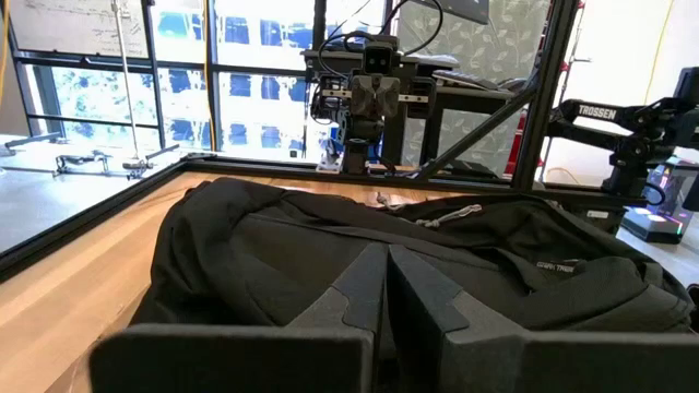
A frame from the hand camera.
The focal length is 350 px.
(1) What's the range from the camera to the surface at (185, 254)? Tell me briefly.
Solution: From the lens, the surface at (185, 254) is about 0.244m away.
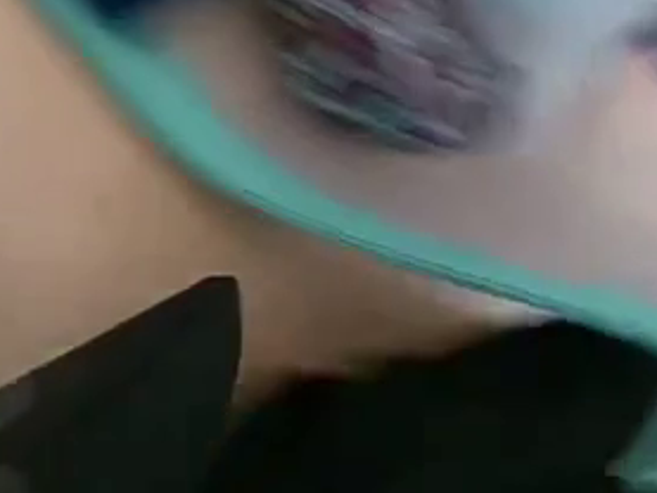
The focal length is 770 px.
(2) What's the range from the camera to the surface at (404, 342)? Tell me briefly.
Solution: From the lens, the surface at (404, 342) is about 0.190m away.
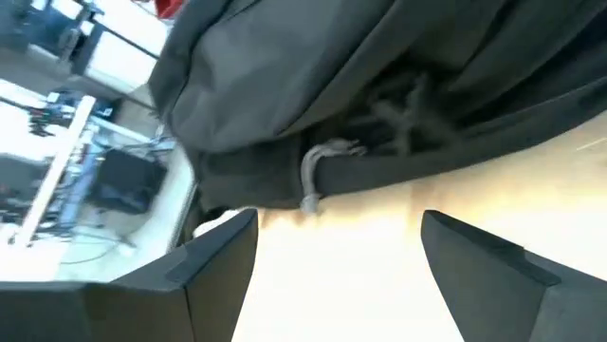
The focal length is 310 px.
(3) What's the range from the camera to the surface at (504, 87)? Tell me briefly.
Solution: From the lens, the surface at (504, 87) is about 0.182m away.
